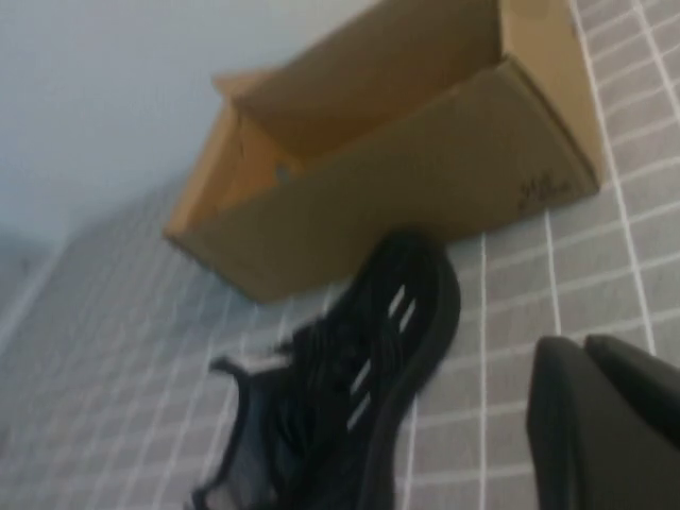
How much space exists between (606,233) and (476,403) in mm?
133

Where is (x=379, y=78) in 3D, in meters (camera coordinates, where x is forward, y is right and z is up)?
(0.614, 0.047, 0.177)

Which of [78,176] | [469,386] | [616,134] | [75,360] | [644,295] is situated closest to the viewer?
[644,295]

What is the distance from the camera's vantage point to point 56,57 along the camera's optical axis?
867 millimetres

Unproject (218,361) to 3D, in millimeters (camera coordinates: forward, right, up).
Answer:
(552, -97, -86)

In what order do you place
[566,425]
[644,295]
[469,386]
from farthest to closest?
[469,386], [644,295], [566,425]

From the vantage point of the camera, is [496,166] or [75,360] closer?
[496,166]

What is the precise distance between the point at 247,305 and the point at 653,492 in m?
0.551

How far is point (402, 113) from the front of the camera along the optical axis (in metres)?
0.640

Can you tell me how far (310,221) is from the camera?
480 mm

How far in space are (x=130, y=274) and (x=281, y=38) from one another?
1.186ft

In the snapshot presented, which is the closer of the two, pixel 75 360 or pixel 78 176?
pixel 75 360

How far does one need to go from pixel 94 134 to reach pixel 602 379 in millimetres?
976

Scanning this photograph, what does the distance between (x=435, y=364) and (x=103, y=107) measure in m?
0.706

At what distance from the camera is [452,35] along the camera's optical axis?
570 mm

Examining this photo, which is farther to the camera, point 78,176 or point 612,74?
point 78,176

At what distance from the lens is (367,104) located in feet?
2.099

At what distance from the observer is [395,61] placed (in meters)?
0.598

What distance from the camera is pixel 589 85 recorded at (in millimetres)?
491

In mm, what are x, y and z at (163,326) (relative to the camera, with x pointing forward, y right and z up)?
(688, -180, -69)

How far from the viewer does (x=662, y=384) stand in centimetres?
9.5

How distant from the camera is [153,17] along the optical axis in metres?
0.806

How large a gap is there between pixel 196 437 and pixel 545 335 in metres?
0.297
